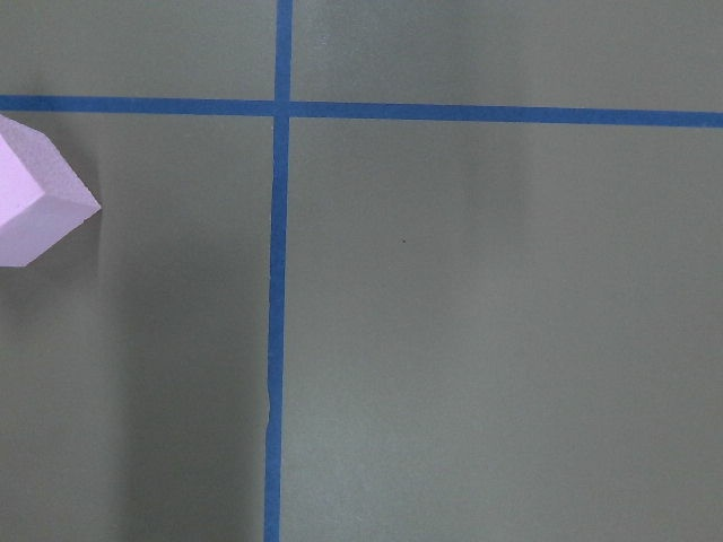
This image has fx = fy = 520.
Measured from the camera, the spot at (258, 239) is 13.2 inches away.
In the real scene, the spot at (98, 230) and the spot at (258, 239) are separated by 4.0 inches, point to point.
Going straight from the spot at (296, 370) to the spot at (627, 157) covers 10.1 inches.
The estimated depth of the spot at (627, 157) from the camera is 13.3 inches.
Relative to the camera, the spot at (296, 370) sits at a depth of 13.2 inches.
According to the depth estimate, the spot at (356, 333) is 13.2 inches from the camera.
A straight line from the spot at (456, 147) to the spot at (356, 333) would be 5.4 inches long.
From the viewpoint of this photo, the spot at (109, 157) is 13.1 inches away.
